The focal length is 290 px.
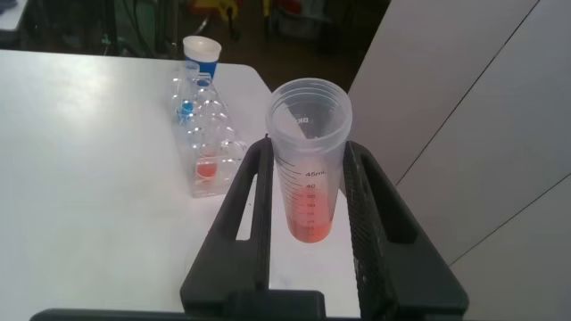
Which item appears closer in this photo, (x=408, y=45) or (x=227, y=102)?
(x=227, y=102)

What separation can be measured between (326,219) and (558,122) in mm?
1049

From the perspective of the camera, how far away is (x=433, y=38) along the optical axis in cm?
103.0

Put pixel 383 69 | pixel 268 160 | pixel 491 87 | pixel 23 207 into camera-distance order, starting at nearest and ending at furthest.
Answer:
pixel 268 160
pixel 23 207
pixel 491 87
pixel 383 69

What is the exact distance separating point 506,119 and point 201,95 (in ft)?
3.27

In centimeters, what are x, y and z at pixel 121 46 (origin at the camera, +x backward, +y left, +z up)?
(-121.5, 68.3, 49.5)

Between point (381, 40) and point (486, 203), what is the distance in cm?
71.9

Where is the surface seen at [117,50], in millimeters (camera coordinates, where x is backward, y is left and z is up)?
(-1196, 691, 473)

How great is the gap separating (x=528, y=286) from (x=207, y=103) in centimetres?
99.3

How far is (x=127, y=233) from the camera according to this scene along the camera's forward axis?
359mm

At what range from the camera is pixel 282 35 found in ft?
10.06

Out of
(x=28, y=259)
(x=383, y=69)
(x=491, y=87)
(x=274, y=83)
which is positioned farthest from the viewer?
(x=274, y=83)

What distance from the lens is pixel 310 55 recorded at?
10.266 ft

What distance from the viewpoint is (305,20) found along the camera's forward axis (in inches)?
119.15

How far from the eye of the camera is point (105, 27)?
114.6 centimetres

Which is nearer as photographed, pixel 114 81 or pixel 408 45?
pixel 114 81

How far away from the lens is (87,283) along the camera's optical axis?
30.7 centimetres

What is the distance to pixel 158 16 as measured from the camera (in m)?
1.57

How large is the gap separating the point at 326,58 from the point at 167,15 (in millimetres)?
1959

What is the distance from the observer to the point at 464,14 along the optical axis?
3.123 feet

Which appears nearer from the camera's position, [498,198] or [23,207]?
[23,207]

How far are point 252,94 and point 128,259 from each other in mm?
461

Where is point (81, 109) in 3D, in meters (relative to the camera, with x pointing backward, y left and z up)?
(-0.498, 0.350, 0.095)
